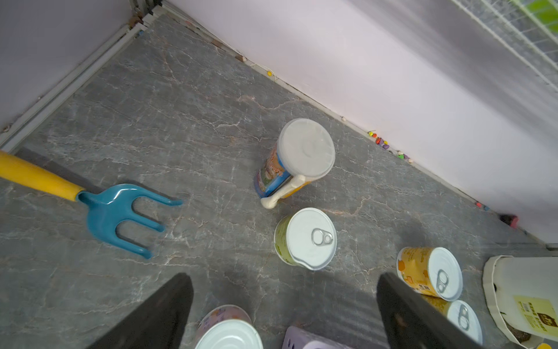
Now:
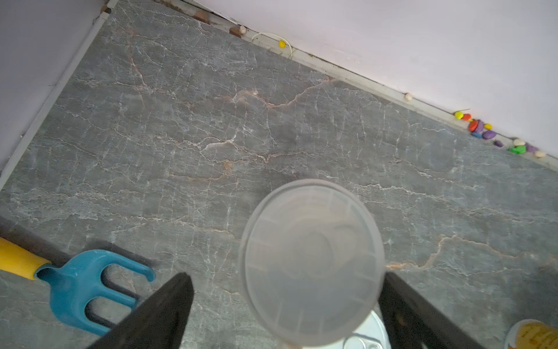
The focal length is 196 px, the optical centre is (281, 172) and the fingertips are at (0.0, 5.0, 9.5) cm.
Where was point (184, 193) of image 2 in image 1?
[201, 154]
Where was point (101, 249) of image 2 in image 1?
[133, 184]
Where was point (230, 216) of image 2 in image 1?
[234, 173]
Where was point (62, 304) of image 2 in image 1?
[97, 223]
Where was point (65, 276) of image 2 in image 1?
[99, 203]
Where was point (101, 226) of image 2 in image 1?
[132, 169]
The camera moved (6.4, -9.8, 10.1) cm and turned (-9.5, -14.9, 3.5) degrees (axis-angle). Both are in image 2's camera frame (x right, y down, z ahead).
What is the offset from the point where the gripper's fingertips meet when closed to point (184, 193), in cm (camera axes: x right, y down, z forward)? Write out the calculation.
Same point in image 1: (201, 154)
Lens distortion: small
Corrected for the turn = (201, 154) rotated by (9.5, 14.9, -3.5) degrees = (253, 126)
Disparity in x = 253 − 184 = 69 px
Pixels from centre = 253 − 281 = -28 px
Depth = (focal length × move right − pixels from centre × move ahead) ÷ disparity = (196 × 6.4 − (-28) × 10.1) ÷ 69 = (1254.4 − (-282.8)) ÷ 69 = 1537.2 ÷ 69 = 22.3 cm
Right of the camera = (x − centre x) × depth ÷ focal length = (184 − 281) × 22.3 ÷ 196 = -11.0 cm
Down from the camera = (y − centre y) × depth ÷ focal length = (193 − 172) × 22.3 ÷ 196 = 2.4 cm
Offset = (right, down, depth) − fingertips = (-11.0, 2.4, 22.3) − (0.0, 5.0, 9.5) = (-11.0, -2.6, 12.8) cm
Would closing now pinch that exact spot? no
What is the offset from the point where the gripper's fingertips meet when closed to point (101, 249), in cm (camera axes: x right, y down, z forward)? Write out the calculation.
Same point in image 1: (133, 184)
Lens distortion: small
Corrected for the turn = (133, 184) rotated by (9.5, 14.9, -3.5) degrees = (201, 158)
Disparity in x = 201 − 101 = 100 px
Pixels from centre = 201 − 281 = -80 px
Depth = (focal length × move right − pixels from centre × move ahead) ÷ disparity = (196 × 6.4 − (-80) × 10.1) ÷ 100 = (1254.4 − (-808)) ÷ 100 = 2062.4 ÷ 100 = 20.6 cm
Right of the camera ≈ -19.0 cm
Down from the camera ≈ 7.7 cm
Offset = (right, down, depth) − fingertips = (-19.0, 7.7, 20.6) − (0.0, 5.0, 9.5) = (-19.0, 2.7, 11.1) cm
Would closing now pinch that exact spot? no
